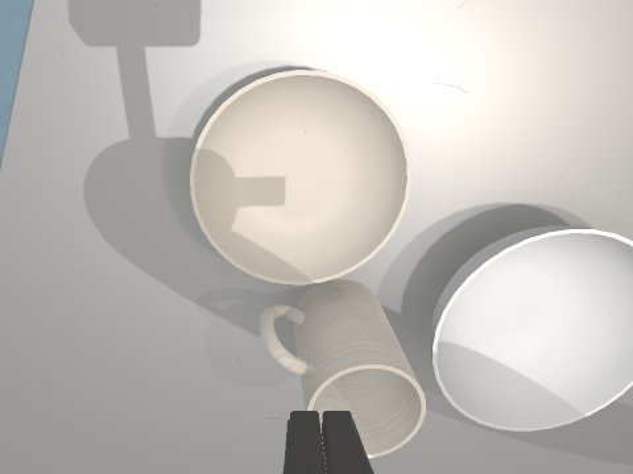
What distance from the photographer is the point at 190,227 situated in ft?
1.188

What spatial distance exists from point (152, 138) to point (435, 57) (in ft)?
0.666

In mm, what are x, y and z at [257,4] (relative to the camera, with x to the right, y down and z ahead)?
(-38, -150, 311)

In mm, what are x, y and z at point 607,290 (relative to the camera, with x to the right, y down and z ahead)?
(226, 42, 401)

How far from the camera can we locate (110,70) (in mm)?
313

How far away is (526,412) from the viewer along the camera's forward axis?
0.409 metres

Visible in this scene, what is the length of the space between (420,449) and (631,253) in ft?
0.836

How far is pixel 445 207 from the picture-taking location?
38.2 cm

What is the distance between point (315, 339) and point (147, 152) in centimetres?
17.7

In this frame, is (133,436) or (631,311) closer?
(631,311)

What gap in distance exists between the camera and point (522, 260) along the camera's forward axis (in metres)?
0.403

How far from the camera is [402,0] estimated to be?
32.2cm

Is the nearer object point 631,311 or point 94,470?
point 631,311

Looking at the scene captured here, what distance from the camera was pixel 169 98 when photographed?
0.325 meters

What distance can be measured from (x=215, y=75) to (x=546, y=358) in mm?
352

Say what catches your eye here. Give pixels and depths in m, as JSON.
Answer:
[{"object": "mug", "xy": [342, 345], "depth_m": 0.314}, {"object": "bowl", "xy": [301, 177], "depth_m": 0.354}]

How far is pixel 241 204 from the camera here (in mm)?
353
